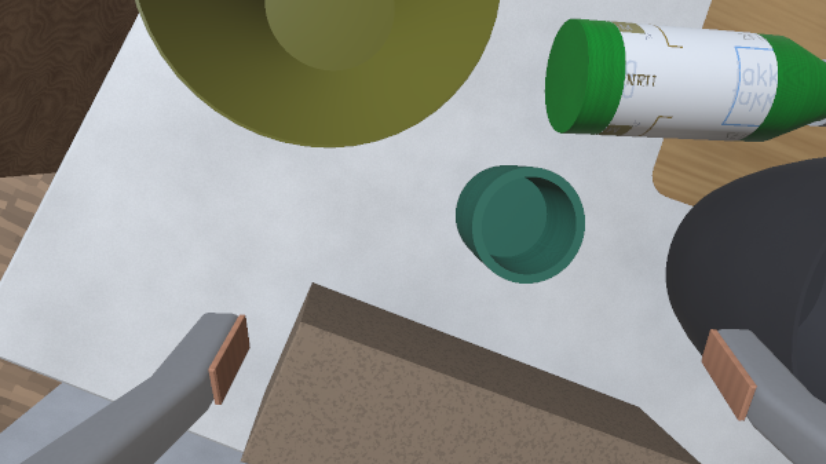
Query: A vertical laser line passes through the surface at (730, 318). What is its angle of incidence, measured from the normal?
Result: 86°.
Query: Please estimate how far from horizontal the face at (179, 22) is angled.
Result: 60°.
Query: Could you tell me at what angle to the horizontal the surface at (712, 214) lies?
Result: 77°.
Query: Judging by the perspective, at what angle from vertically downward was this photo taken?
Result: 11°.
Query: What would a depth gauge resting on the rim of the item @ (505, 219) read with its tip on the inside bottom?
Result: 3.3 cm.
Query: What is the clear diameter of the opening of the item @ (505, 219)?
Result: 4.0 cm.
